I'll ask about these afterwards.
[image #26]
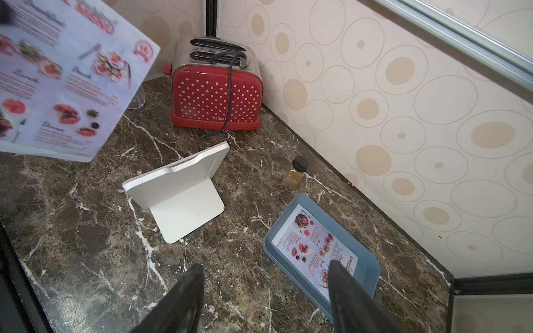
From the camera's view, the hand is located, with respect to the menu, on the right.
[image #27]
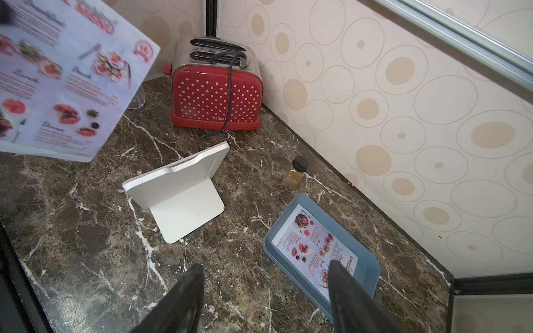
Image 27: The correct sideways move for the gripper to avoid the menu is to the right.
